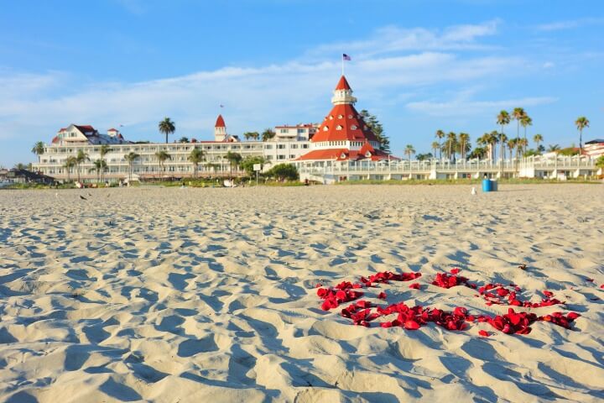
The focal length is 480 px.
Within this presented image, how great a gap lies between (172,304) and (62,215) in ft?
36.0

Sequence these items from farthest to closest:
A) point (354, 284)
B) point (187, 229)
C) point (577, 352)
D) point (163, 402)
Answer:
1. point (187, 229)
2. point (354, 284)
3. point (577, 352)
4. point (163, 402)

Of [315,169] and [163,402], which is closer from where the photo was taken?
[163,402]

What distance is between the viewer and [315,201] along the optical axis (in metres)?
20.6

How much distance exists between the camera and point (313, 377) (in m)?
3.01

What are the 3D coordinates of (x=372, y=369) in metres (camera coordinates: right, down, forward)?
(0.45, 1.07, 3.07)

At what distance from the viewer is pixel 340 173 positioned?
199ft

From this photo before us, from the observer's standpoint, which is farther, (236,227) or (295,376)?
(236,227)

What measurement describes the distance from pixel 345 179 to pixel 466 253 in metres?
53.7

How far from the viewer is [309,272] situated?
6070 millimetres

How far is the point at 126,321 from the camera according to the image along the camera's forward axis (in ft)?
13.8

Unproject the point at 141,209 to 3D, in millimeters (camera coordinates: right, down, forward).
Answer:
(-5560, 276, 16781)

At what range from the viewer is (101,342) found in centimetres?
370

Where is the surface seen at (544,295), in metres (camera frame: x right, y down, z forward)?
(2.44, 0.95, 4.88)

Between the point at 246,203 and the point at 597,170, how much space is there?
56081 millimetres

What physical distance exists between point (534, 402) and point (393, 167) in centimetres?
5955

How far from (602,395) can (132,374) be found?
2.78 metres

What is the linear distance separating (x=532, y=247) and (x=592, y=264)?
1285mm

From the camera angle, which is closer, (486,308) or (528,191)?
(486,308)

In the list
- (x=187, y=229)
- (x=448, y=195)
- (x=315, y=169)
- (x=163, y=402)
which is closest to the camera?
(x=163, y=402)

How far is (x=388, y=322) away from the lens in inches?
155

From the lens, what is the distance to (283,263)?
6.66 m

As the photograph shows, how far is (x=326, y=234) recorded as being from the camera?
920 cm
